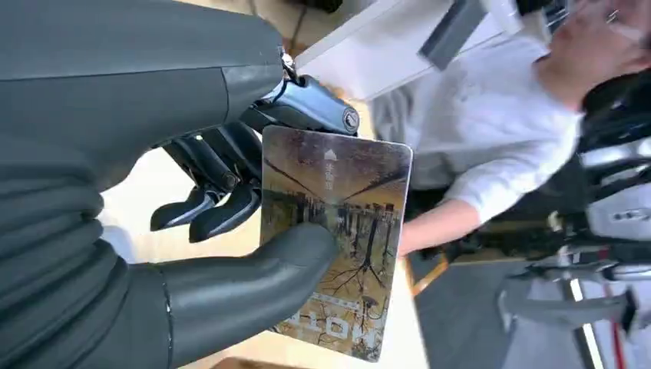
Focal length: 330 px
depth from camera for the white shirt @ (491,131)
Estimated at 59.8 cm.
the camera and the spot at pixel (465,123) less than 30 cm apart?
No
The spot at pixel (499,134) is how far from the camera?
59.4 cm from the camera.
How far apart are the white shirt @ (491,131) and the spot at pixel (512,184) in real space, point to point?
roughly 10.3 cm
What is the distance between the camera and the spot at pixel (550,151)?
I'd say 56.3 cm.
What's the z-distance of the spot at pixel (499,130) from the camera?
59.2 cm from the camera.
Guess how far the spot at pixel (512,184) is from the lens.
56.8 cm from the camera.
Guess how far the spot at pixel (507,90) is from the lens.
57.8 cm or so.
